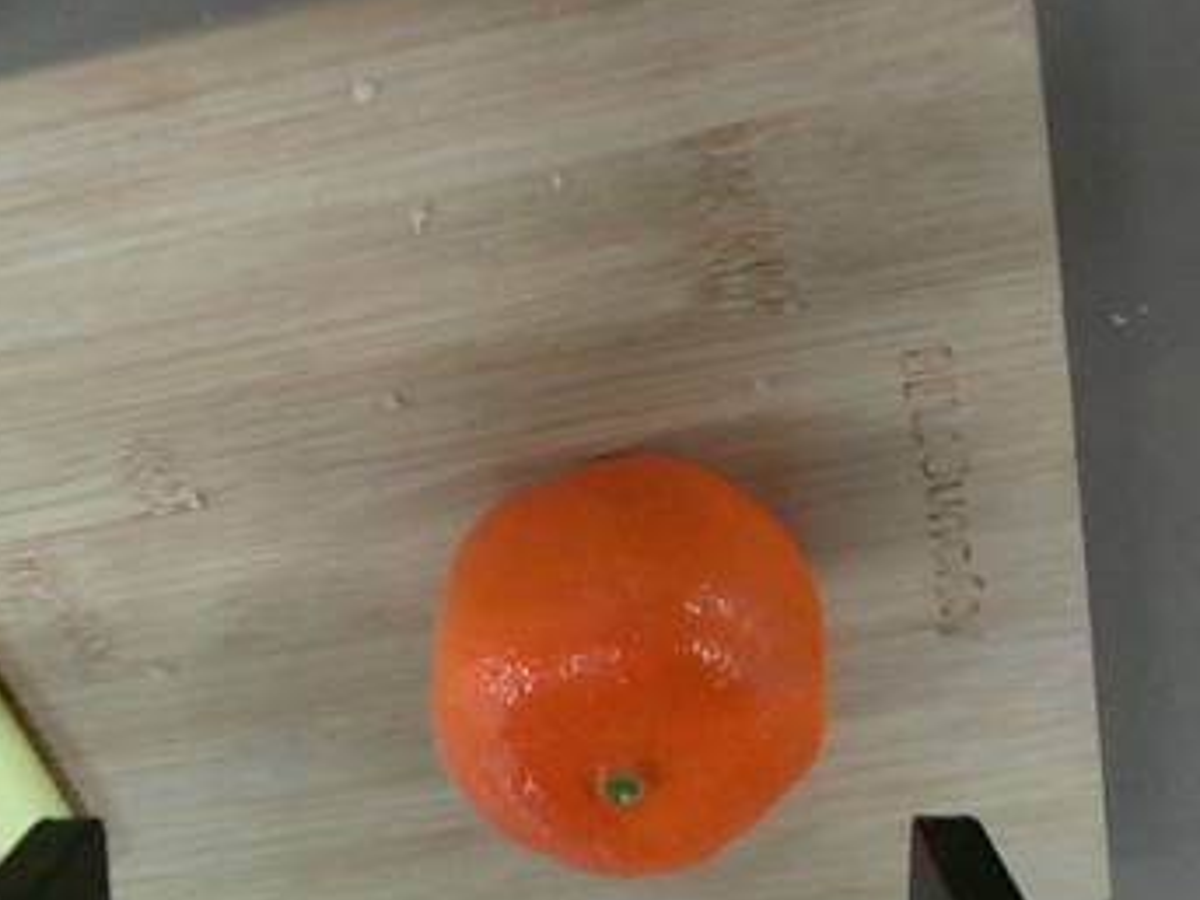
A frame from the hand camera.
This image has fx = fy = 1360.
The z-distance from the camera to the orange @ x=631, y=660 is 220 millimetres.
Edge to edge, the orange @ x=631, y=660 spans 67 millimetres.
